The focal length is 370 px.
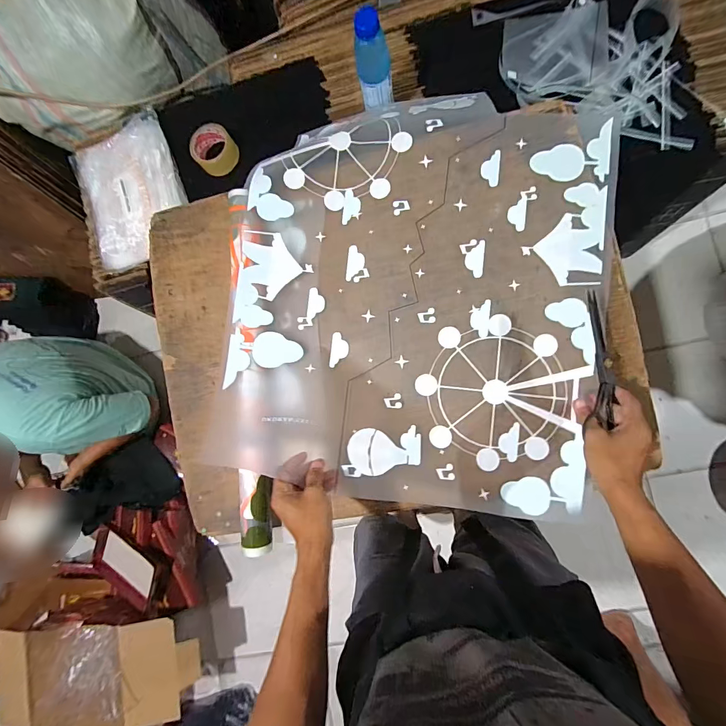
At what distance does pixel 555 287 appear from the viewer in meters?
0.584

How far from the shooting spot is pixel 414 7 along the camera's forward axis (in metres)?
0.834

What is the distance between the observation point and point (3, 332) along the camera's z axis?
169.3 centimetres

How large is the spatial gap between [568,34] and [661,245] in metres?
0.789

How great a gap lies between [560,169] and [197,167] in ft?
2.548

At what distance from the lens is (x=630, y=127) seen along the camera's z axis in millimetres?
739

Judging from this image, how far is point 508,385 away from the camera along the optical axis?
1.918ft

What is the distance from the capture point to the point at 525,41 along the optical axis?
2.521 feet

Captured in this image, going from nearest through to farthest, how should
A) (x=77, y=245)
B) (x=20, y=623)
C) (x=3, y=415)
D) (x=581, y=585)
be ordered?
(x=581, y=585) → (x=3, y=415) → (x=77, y=245) → (x=20, y=623)

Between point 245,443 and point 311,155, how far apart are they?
1.660 ft

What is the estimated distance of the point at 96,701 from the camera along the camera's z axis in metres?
1.184

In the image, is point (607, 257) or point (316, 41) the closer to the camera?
point (607, 257)

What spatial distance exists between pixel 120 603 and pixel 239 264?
4.497ft

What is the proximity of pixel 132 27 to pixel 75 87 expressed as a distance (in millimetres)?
185

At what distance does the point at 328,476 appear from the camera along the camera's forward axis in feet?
1.715

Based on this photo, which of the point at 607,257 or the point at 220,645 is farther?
the point at 220,645

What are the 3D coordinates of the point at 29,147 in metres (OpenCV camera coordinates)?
(-0.908, -0.587, 1.005)

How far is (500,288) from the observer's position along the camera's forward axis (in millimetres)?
595

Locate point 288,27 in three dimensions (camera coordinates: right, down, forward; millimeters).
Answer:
(-187, -838, 921)

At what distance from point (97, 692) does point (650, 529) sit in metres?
1.636

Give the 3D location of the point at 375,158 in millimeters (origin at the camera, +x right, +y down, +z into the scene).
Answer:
(21, -354, 639)

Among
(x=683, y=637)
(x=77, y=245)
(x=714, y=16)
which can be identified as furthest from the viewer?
(x=77, y=245)

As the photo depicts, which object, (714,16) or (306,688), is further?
(714,16)
